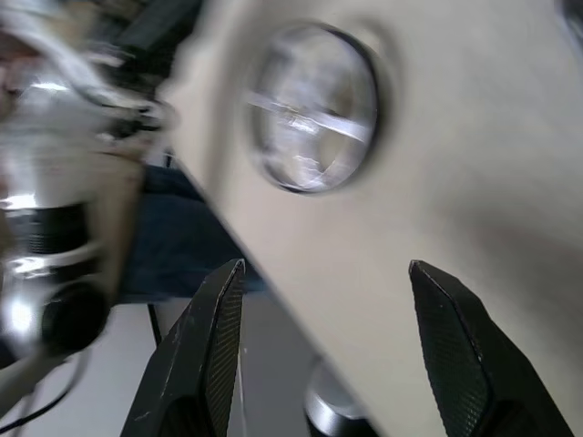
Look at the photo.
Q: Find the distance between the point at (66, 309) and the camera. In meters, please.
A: 0.297m
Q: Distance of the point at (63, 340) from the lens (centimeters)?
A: 29.8cm
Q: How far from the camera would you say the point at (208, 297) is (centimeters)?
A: 8.1cm
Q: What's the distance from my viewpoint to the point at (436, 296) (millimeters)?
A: 85mm
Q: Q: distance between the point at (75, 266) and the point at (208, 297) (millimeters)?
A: 278mm
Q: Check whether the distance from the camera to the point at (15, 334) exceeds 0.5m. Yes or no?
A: no
